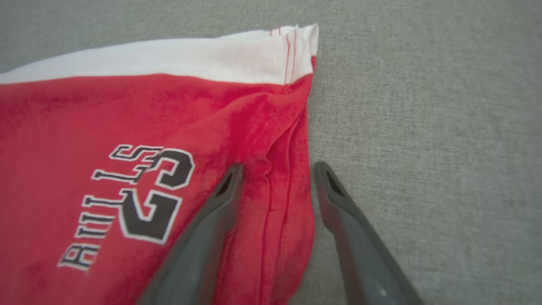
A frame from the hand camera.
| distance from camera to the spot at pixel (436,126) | 10.0 cm |
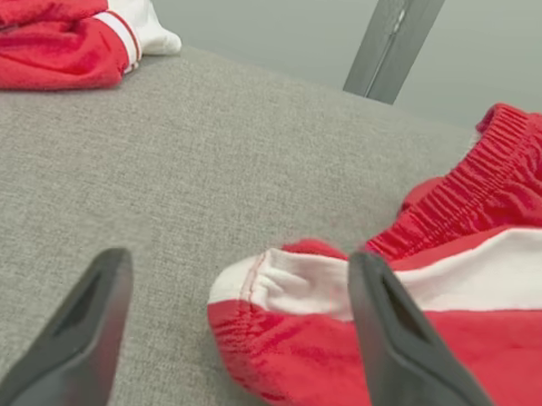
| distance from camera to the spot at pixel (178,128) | 29.3 cm |
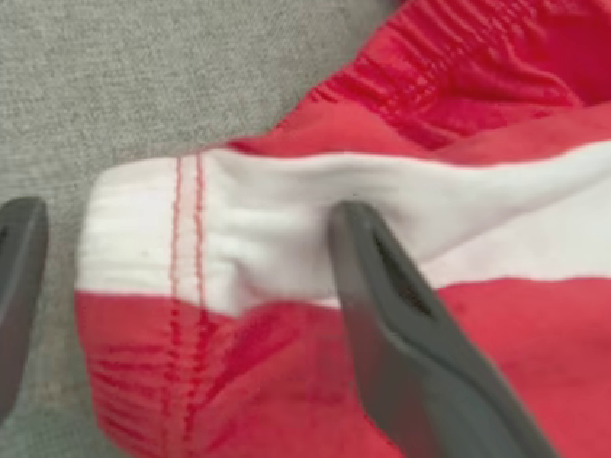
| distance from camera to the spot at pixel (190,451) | 10.9 cm |
